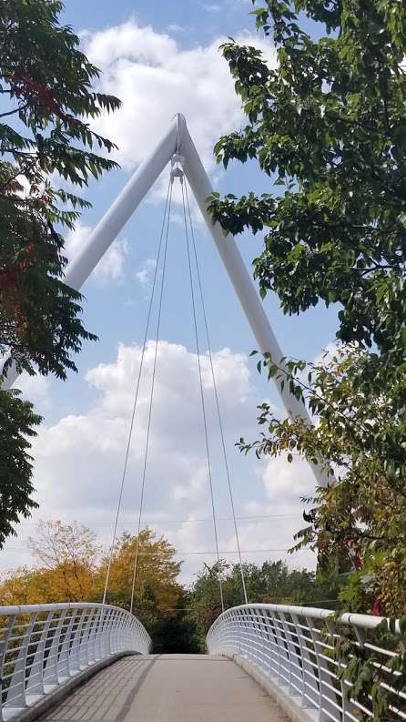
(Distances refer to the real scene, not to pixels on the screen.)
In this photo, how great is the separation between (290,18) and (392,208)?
1.91 metres

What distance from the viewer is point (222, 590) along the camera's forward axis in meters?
59.9

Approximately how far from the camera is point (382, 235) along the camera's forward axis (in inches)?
324

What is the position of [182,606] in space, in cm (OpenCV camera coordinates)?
(-116, 1382, 6542)

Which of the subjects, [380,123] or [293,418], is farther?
[293,418]

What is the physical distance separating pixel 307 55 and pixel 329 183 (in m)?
1.04

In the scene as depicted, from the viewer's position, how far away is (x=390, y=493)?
889 cm

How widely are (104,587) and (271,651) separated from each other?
1588 inches

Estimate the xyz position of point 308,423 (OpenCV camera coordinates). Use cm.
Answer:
(96, 57, 1069)

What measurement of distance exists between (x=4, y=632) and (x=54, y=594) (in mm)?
45536

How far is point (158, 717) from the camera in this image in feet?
40.1

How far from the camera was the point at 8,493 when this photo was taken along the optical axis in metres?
9.26

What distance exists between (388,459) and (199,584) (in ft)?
191

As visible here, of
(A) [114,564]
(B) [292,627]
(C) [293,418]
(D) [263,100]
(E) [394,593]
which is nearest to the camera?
(E) [394,593]

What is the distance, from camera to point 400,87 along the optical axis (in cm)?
810

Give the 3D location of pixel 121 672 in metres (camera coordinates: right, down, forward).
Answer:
(-1.43, 5.45, 20.34)

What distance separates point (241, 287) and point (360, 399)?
22395 millimetres

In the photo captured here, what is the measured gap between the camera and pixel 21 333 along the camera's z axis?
7.90 meters

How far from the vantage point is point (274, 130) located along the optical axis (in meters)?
8.62

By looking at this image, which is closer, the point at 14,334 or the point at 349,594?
the point at 349,594

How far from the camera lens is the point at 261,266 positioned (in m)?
9.11

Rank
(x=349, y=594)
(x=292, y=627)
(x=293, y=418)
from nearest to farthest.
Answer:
(x=349, y=594)
(x=293, y=418)
(x=292, y=627)

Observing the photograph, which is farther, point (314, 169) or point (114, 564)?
point (114, 564)
